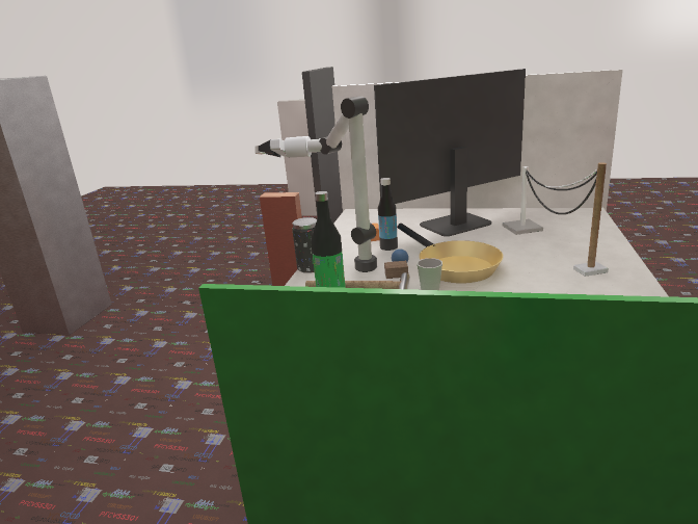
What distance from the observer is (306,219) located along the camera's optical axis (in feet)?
5.091

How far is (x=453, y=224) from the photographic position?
6.024 feet

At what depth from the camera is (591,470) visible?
39.95 inches

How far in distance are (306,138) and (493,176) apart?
0.709 meters

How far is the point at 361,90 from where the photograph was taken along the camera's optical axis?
1.963 meters

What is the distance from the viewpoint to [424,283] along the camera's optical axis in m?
1.350

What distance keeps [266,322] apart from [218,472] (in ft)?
4.033

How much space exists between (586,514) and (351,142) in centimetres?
103.9

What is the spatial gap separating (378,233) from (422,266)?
418 millimetres

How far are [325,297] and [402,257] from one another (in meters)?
0.573

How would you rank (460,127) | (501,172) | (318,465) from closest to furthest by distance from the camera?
(318,465) < (460,127) < (501,172)

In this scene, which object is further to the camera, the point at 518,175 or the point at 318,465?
the point at 518,175

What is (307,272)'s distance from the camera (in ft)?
5.141

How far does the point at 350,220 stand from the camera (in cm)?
201.0

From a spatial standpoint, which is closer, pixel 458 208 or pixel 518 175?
pixel 458 208

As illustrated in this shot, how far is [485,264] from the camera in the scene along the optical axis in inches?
59.53

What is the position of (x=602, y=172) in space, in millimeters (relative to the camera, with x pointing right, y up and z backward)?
(651, 231, -1307)

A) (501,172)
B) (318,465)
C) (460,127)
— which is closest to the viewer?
(318,465)

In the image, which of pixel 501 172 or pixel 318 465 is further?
pixel 501 172

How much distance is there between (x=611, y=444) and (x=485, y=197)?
3.919 ft

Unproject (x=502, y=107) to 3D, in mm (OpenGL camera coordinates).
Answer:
(539, 543, -1802)

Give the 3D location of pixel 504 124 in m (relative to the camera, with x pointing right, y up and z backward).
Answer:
(0.554, 0.492, -1.829)

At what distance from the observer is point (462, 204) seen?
1.818 meters
